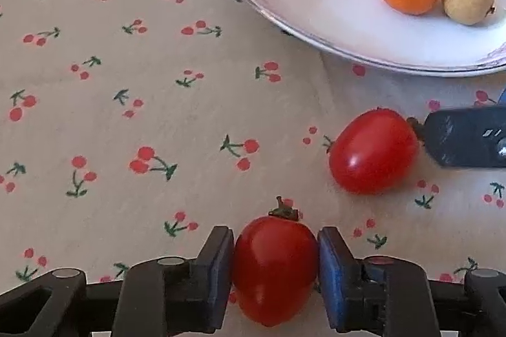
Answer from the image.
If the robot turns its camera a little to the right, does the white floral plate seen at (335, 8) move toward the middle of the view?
yes

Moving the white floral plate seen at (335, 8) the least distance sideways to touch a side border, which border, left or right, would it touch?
right

